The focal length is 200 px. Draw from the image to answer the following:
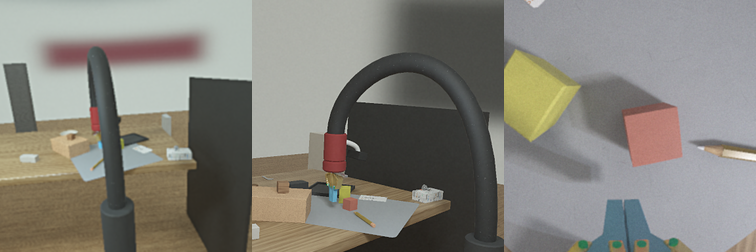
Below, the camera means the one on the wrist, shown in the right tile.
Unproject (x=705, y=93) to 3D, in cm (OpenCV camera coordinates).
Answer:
(5.5, -2.3, 14.0)

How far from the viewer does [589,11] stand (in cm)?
12.1

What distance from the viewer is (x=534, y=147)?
0.447 feet

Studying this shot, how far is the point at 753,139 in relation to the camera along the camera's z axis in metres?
0.151

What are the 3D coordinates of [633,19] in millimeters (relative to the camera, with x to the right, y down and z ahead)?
(4, -72, 125)

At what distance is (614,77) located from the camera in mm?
132

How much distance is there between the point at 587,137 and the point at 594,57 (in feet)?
0.180

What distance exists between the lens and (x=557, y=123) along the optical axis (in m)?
0.134

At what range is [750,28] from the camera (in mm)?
133

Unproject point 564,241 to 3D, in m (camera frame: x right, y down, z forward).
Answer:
(-0.056, 0.103, 0.155)

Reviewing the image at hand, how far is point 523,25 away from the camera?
0.387ft

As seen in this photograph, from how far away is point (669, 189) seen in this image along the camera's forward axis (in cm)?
15.2

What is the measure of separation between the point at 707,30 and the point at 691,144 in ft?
0.276

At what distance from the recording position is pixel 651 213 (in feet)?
0.510
